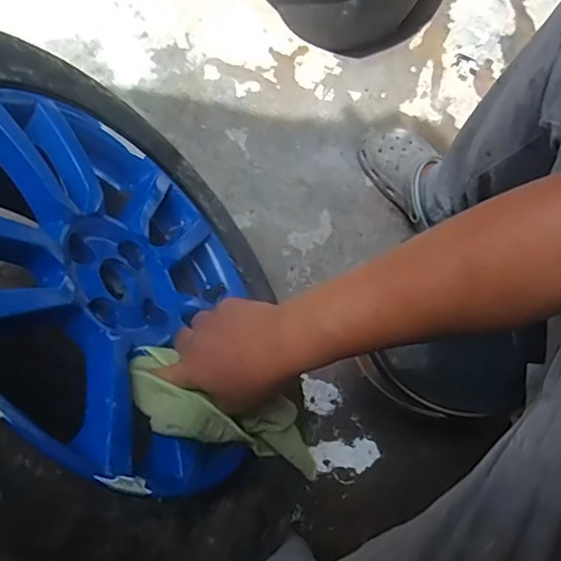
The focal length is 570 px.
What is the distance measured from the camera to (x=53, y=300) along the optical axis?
0.475m

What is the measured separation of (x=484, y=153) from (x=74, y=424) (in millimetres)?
546

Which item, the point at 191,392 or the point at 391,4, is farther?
the point at 391,4

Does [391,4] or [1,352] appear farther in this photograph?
[391,4]

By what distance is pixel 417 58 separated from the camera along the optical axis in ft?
3.723

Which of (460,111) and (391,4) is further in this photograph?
(460,111)

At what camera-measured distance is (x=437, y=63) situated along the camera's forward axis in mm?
1129

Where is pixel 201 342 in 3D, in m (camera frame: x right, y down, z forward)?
(-0.068, 0.053, 0.491)

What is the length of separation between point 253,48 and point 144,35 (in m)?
0.231

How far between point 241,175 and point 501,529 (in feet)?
2.602

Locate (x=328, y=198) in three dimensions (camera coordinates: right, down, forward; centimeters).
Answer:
(8.5, -14.7, 101.2)

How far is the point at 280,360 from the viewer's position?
44.5cm

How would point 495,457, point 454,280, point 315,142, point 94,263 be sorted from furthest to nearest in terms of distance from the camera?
point 315,142, point 94,263, point 495,457, point 454,280

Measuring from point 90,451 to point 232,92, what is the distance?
0.832 meters

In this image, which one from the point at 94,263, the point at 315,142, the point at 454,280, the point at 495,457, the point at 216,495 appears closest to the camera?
the point at 454,280

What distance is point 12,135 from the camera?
1.762ft

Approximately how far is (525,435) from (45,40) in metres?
1.156

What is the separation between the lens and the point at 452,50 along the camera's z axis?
3.724ft

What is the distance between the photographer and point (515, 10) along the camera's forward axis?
1.162 meters

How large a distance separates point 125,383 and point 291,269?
0.519 metres

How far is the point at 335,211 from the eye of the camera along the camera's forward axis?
99.8 centimetres

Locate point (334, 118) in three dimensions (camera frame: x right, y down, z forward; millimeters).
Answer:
(103, -310, 1082)

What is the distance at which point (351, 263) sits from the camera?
3.196 feet
